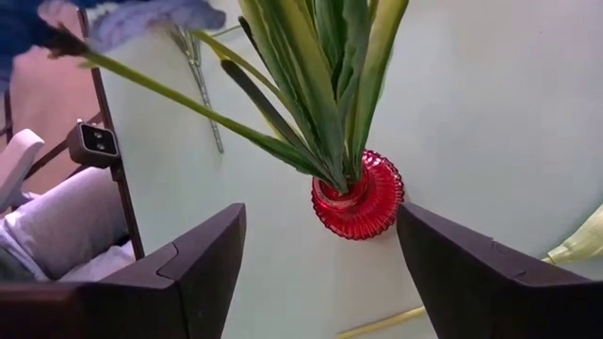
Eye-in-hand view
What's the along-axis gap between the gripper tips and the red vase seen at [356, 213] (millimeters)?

Roughly 58 mm.

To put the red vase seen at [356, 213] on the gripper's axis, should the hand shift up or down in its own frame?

Down.

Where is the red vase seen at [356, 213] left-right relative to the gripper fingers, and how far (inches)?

Right by 0.8 in.

